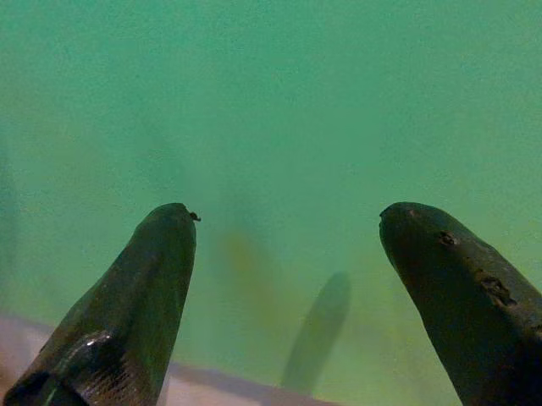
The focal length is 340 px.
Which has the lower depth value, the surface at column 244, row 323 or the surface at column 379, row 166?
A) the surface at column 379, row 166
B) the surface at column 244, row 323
A
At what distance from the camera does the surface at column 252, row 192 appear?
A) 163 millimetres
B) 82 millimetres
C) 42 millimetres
A
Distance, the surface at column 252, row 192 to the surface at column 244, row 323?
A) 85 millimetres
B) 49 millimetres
A
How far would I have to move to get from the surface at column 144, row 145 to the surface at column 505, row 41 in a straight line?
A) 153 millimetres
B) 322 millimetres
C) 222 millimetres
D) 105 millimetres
A
